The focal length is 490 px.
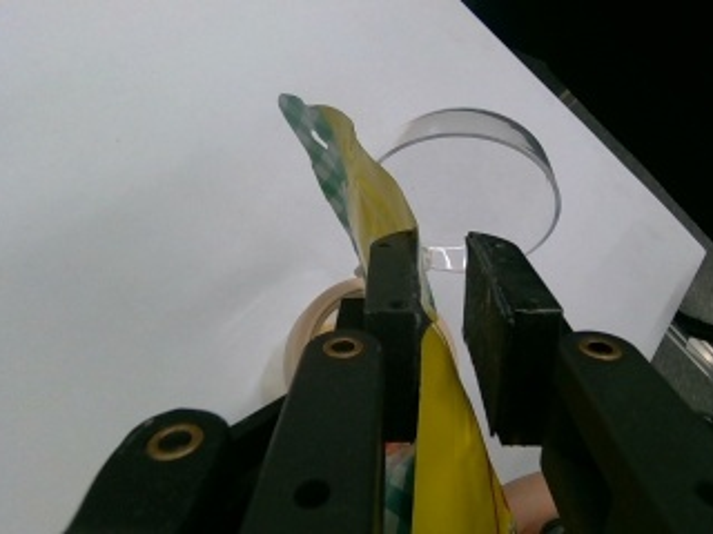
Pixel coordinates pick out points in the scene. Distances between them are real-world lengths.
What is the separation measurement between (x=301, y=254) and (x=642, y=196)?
33.9cm

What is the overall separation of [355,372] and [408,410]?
0.018 meters

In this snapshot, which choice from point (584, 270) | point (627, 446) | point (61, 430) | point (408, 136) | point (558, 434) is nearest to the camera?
point (627, 446)

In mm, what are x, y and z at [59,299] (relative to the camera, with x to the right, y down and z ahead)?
(-160, 17, 273)

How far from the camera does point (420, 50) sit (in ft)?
1.394

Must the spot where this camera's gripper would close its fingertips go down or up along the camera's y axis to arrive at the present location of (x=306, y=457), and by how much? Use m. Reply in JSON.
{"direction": "down", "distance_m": 0.020}

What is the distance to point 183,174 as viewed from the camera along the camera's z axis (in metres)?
0.319

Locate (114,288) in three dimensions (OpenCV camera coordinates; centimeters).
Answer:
(-13.6, 1.2, 28.3)

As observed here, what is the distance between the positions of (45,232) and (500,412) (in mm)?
285

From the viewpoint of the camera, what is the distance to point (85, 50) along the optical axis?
0.330 meters

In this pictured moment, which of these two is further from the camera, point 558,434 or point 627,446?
point 558,434

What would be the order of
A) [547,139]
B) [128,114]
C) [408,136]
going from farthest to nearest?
[547,139]
[128,114]
[408,136]

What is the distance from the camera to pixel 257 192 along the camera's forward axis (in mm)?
331

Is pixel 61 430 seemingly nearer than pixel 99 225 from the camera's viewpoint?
Yes

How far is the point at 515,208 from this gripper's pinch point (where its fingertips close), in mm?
98

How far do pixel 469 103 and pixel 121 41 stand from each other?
10.69 inches

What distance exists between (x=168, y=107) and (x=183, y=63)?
40 mm

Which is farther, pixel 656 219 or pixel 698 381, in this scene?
pixel 698 381

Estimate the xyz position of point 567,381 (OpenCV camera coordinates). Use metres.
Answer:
(0.031, 0.017, 0.069)

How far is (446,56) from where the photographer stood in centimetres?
43.2

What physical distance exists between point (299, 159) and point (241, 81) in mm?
73

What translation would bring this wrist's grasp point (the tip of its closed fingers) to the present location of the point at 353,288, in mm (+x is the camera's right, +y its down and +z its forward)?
(-19, 8, 113)

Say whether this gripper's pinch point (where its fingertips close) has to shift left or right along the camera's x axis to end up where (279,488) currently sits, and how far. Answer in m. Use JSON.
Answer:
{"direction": "left", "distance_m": 0.026}

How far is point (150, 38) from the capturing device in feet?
1.142

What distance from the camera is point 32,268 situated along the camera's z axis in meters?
0.274

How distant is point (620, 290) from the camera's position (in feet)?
1.297

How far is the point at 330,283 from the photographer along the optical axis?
323mm
